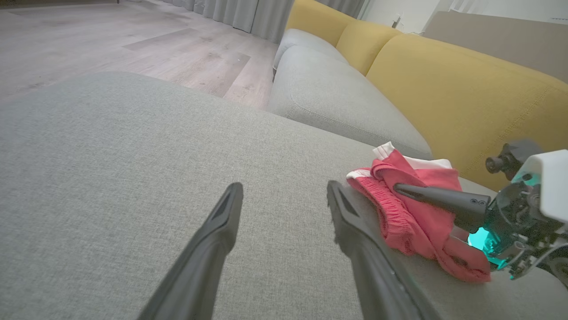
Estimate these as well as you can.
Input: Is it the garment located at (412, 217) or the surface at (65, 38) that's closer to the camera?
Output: the garment located at (412, 217)
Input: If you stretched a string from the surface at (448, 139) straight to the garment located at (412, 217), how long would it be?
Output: roughly 70.9 centimetres
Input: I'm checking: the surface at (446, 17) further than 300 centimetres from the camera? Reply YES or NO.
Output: NO
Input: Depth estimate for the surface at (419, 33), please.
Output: roughly 161.2 centimetres
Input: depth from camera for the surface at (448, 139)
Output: roughly 75.1 centimetres
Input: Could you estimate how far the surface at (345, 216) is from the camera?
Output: roughly 8.1 centimetres
